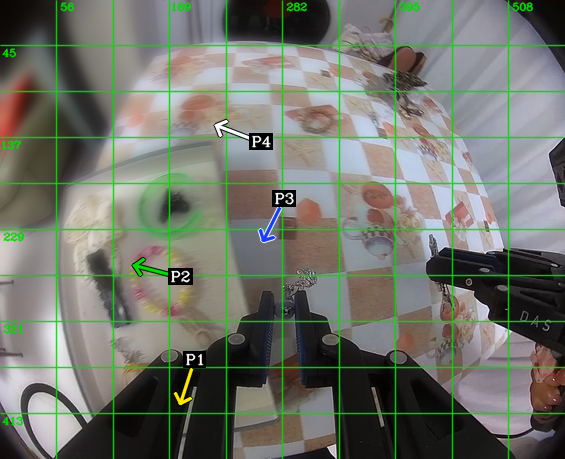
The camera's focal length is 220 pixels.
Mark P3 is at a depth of 229 millimetres.
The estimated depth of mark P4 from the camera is 262 millimetres.
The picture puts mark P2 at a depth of 184 millimetres.
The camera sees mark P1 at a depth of 52 millimetres.
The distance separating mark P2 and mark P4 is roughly 210 millimetres.
